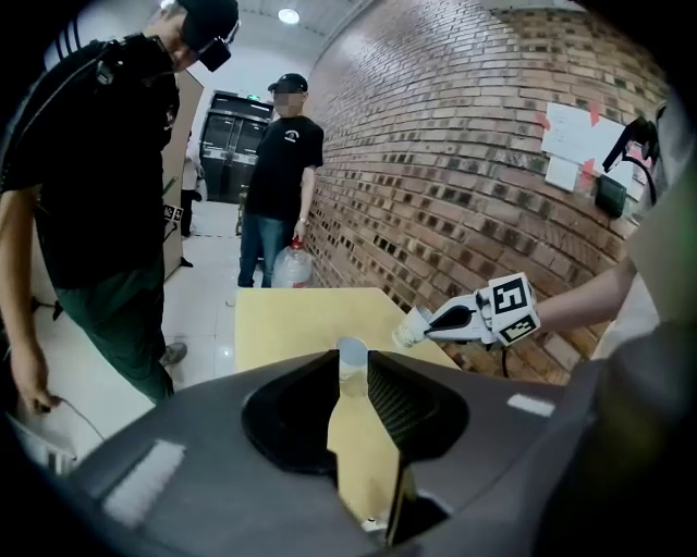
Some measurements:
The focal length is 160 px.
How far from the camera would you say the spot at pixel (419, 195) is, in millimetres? ~628mm
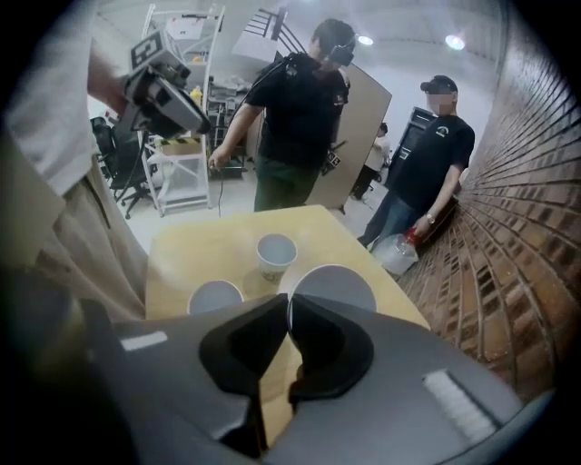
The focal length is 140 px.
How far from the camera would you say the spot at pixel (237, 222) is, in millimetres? ~392mm
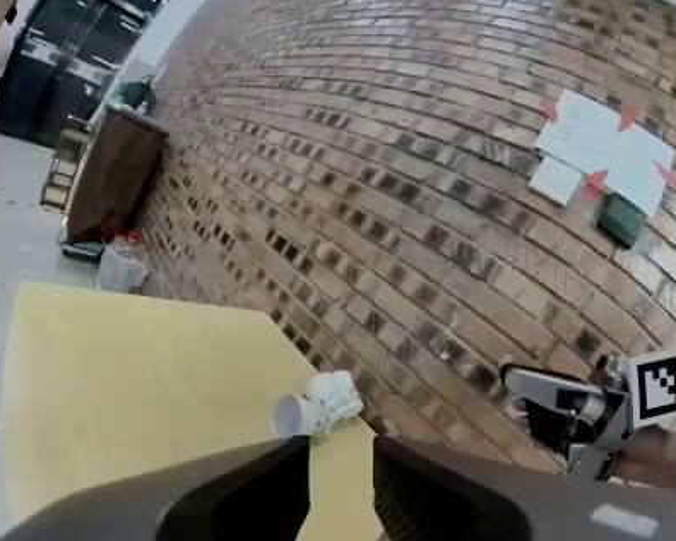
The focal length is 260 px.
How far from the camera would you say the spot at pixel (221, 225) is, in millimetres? ~1006mm
